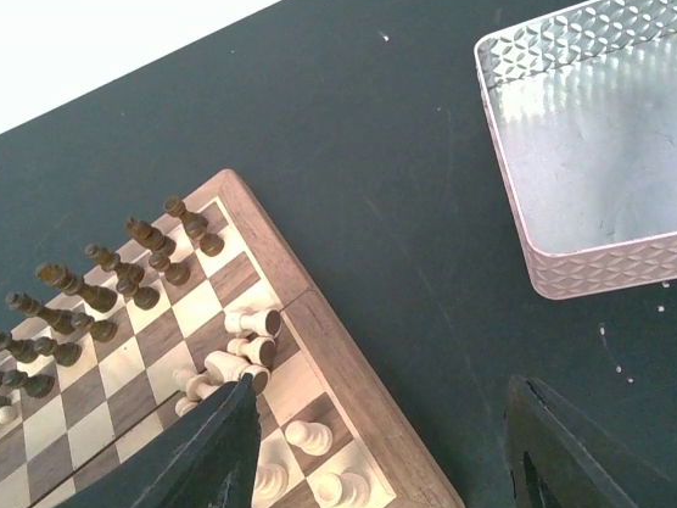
Does the board at x=108, y=405 lie closer than 13 inches to the tips of the claw? (Y/N)
Y
Compute the distance along the gripper's forward axis from the finger tips to the dark brown chessmen at x=108, y=258. Reply in plain English.
It's 8.1 inches.
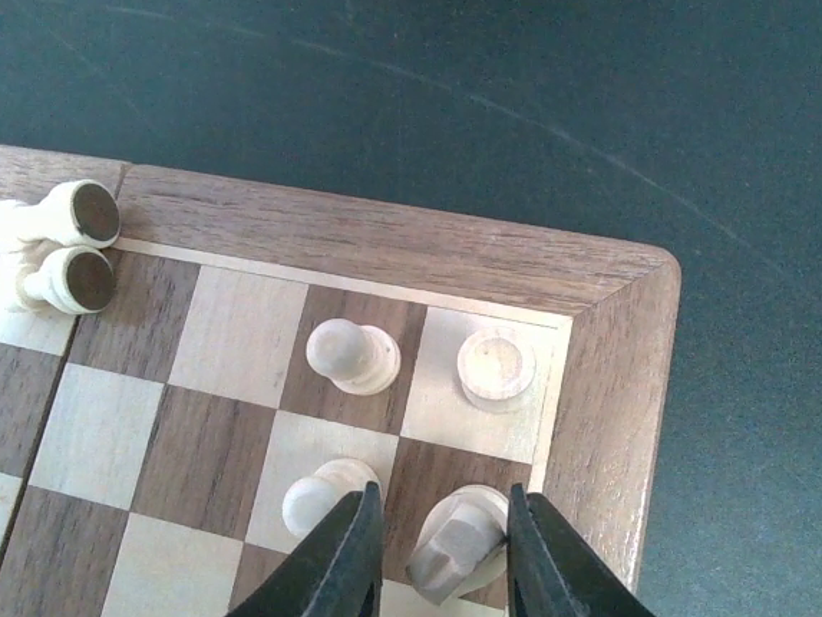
Does the board at x=174, y=406 lie closer than 4 inches to the tips of the claw? (Y/N)
Y
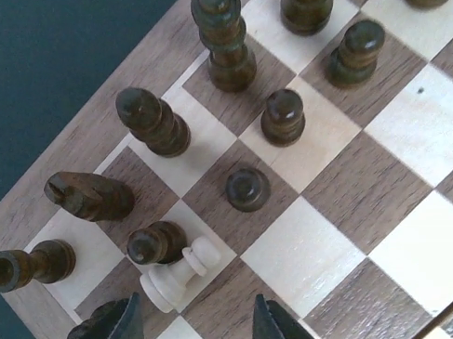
Does the board at x=369, y=241 lie closer than 1 inch to the tips of the claw? (Y/N)
N
